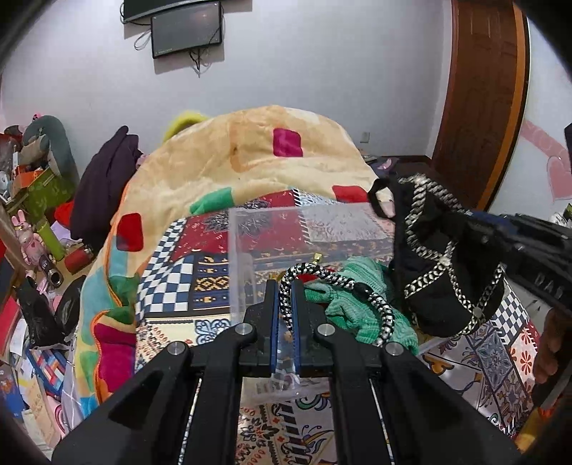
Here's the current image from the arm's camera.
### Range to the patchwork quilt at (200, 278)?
Somewhere near 23.0 cm.

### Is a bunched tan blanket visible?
yes

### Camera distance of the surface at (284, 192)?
Somewhere near 39.0 cm.

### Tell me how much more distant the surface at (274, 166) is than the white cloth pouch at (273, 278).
I don't see a white cloth pouch.

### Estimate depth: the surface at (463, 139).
Around 131.1 cm.

